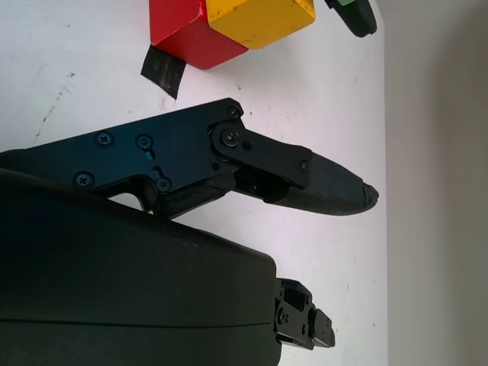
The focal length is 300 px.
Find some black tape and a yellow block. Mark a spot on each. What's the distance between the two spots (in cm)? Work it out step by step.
Black tape: pixel (161, 70), depth ≈ 20.0 cm
Yellow block: pixel (259, 20), depth ≈ 17.0 cm
Offset in the image plane ≈ 6.7 cm
Depth offset = 20.0 - 17.0 = 3.0 cm
Straight-line distance = √(offset in the image plane² + depth offset²) = √(6.7² + 3.0²) = 7.3 cm
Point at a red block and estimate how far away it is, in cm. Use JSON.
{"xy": [178, 30], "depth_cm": 17.9}
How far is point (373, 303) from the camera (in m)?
0.519
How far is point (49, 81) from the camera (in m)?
0.144
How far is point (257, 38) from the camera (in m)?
0.190
